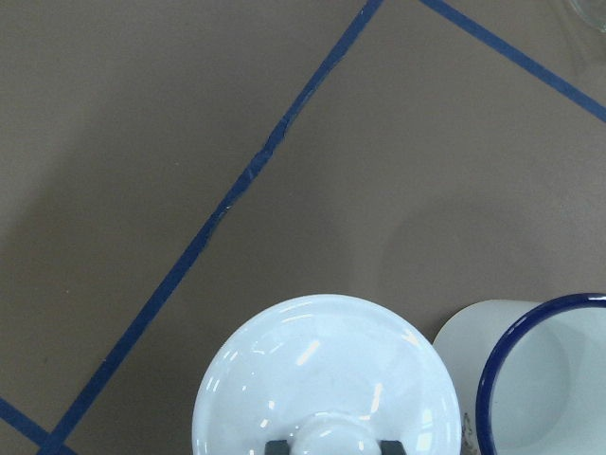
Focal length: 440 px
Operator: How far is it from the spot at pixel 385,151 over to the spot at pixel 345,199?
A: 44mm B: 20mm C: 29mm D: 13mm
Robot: A
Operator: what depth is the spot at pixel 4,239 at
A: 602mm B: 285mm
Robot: B
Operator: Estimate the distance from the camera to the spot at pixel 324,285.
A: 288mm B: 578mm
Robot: A
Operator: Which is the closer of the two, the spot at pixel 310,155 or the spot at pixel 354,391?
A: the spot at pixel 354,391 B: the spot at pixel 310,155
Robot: A
